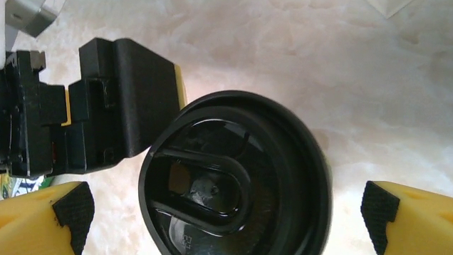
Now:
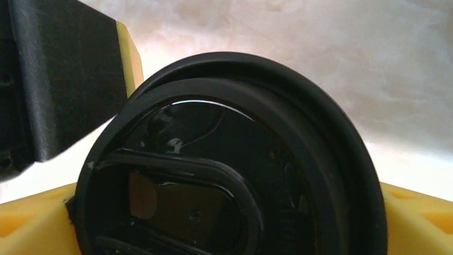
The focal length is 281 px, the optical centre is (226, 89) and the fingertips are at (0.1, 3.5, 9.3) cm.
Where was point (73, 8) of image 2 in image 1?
[150, 57]
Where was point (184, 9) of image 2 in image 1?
[217, 53]
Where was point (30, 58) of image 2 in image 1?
[126, 89]
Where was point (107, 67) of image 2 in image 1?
[168, 95]
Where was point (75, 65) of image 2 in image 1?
[150, 94]
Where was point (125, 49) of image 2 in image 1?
[179, 83]
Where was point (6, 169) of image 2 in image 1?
[110, 159]
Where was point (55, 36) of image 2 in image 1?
[139, 75]
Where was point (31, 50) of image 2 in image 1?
[126, 84]
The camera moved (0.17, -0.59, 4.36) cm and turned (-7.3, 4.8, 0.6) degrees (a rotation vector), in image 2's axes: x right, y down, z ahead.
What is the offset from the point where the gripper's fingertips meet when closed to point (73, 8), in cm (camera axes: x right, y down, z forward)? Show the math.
Same point in image 1: (150, 57)
Lens distortion: small
With the camera's turn undone = (150, 57) rotated by (7.3, -4.8, -0.6) degrees = (121, 20)
Disparity in x = 121 - 73 = 48 px
Pixels from centre = 121 - 226 = -105 px
Depth = (focal length * move right - pixels from centre * move ahead) / disparity = (281 * 0.17 - (-105) * 4.36) / 48 = (47.77 - (-457.8)) / 48 = 505.57 / 48 = 10.5 cm
Right of the camera = (x - centre x) * depth / focal length = (73 - 226) * 10.5 / 281 = -5.7 cm
Down from the camera = (y - centre y) * depth / focal length = (8 - 89) * 10.5 / 281 = -3.0 cm
Offset = (right, down, depth) - fingertips = (-5.7, -3.0, 10.5) - (0.1, 3.5, 9.3) = (-5.8, -6.5, 1.2) cm
Would closing now pinch that exact spot? no
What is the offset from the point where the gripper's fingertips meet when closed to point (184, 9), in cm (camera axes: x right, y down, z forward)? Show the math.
Same point in image 1: (217, 53)
Lens distortion: small
With the camera's turn undone = (217, 53) rotated by (7.3, -4.8, -0.6) degrees = (192, 16)
Disparity in x = 192 - 184 = 8 px, too small to triangulate
Depth by eye ≈ 22.2 cm
Right of the camera = (x - centre x) * depth / focal length = (184 - 226) * 22.2 / 281 = -3.3 cm
Down from the camera = (y - centre y) * depth / focal length = (9 - 89) * 22.2 / 281 = -6.3 cm
Offset = (right, down, depth) - fingertips = (-3.3, -6.3, 22.2) - (0.1, 3.5, 9.3) = (-3.4, -9.8, 12.9) cm
Would closing now pinch that exact spot? no
